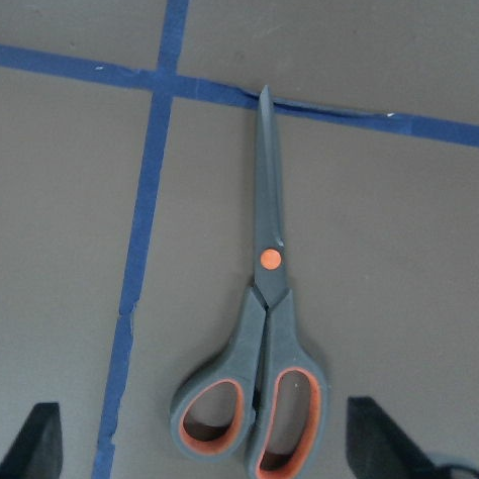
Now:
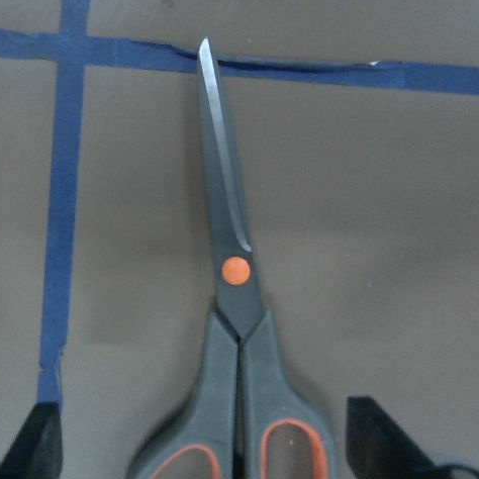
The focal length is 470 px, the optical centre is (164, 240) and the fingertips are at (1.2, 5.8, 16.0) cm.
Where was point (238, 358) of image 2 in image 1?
[265, 321]
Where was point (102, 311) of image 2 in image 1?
[168, 278]
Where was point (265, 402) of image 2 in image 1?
[281, 354]
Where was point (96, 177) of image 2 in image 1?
[173, 180]
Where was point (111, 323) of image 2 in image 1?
[174, 287]
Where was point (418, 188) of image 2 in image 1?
[412, 210]
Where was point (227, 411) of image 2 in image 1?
[254, 358]
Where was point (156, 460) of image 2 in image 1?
[198, 387]
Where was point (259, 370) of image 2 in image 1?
[279, 331]
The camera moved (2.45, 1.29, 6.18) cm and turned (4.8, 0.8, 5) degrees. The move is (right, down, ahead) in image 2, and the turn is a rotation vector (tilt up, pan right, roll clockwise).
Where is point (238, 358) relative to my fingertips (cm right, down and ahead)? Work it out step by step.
In image 1: (265, 321)
Lens distortion: small
Corrected for the turn = (265, 321) rotated by (-4.8, -0.8, -5) degrees = (268, 353)
Disparity in x = 268 - 238 = 30 px
Pixels from centre = 268 - 164 = 104 px
Depth = (focal length * move right - pixels from centre * move ahead) / disparity = (470 * 2.45 - 104 * 6.18) / 30 = (1151.5 - 642.72) / 30 = 508.78 / 30 = 17.0 cm
Right of the camera = (x - centre x) * depth / focal length = (238 - 164) * 17.0 / 470 = 2.7 cm
Down from the camera = (y - centre y) * depth / focal length = (358 - 240) * 17.0 / 470 = 4.3 cm
Offset = (right, down, depth) - fingertips = (2.7, 4.3, 17.0) - (1.2, 5.8, 16.0) = (1.5, -1.5, 1.0) cm
Would closing now pinch that exact spot? maybe
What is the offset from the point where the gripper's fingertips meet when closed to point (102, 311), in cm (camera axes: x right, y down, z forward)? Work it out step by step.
In image 1: (168, 278)
Lens distortion: small
Corrected for the turn = (168, 278) rotated by (-4.8, -0.8, -5) degrees = (167, 318)
Disparity in x = 167 - 102 = 65 px
Pixels from centre = 167 - 164 = 3 px
Depth = (focal length * move right - pixels from centre * move ahead) / disparity = (470 * 2.45 - 3 * 6.18) / 65 = (1151.5 - 18.54) / 65 = 1132.96 / 65 = 17.4 cm
Right of the camera = (x - centre x) * depth / focal length = (102 - 164) * 17.4 / 470 = -2.3 cm
Down from the camera = (y - centre y) * depth / focal length = (311 - 240) * 17.4 / 470 = 2.6 cm
Offset = (right, down, depth) - fingertips = (-2.3, 2.6, 17.4) - (1.2, 5.8, 16.0) = (-3.5, -3.2, 1.4) cm
Would closing now pinch that exact spot? no
